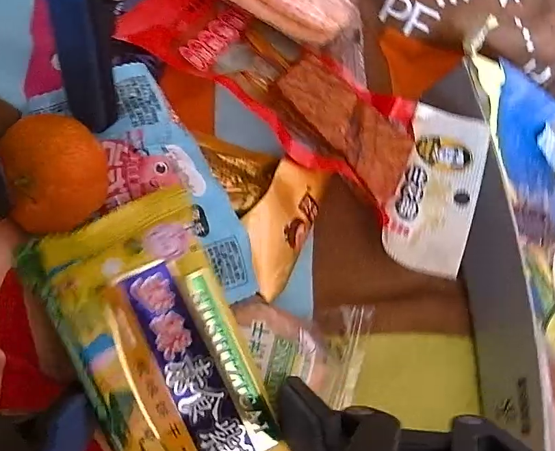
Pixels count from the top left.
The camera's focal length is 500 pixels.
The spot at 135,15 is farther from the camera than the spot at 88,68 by 5.2 cm.
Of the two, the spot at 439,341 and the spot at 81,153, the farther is the spot at 439,341.
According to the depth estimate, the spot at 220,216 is 16.4 cm from the camera.
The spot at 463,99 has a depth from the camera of 23.3 cm.
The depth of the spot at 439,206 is 20.9 cm.
